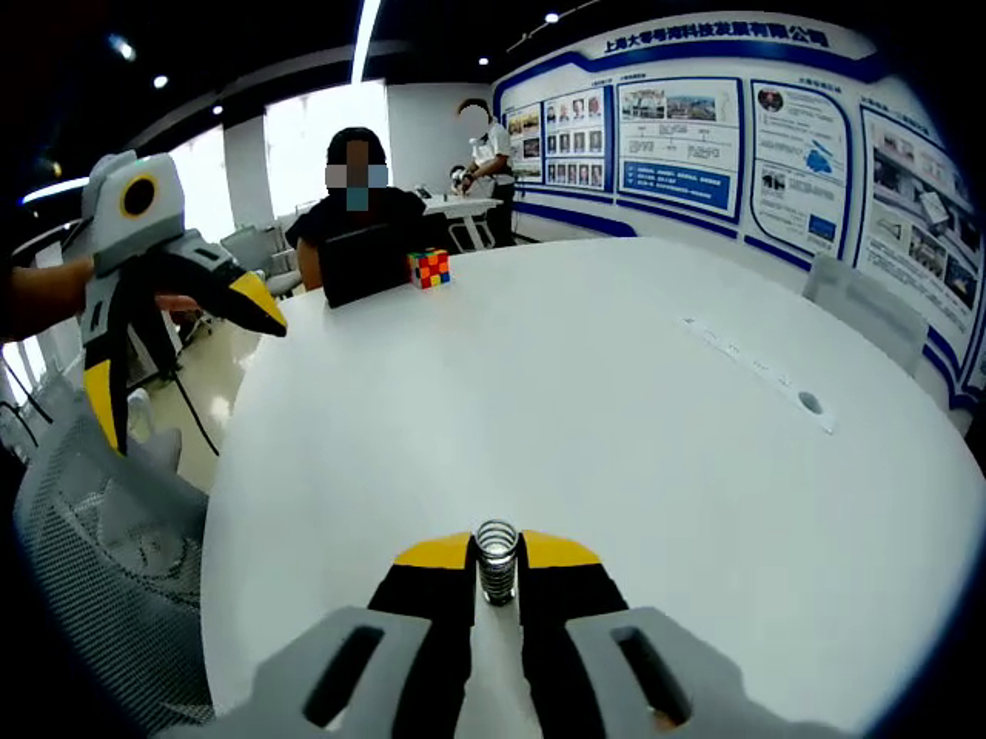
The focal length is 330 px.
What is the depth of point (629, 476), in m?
0.206
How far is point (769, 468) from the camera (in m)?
0.191
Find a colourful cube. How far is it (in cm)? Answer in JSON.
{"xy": [429, 265], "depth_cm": 50.6}
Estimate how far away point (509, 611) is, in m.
0.139
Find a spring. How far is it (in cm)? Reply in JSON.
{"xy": [498, 538], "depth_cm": 11.4}
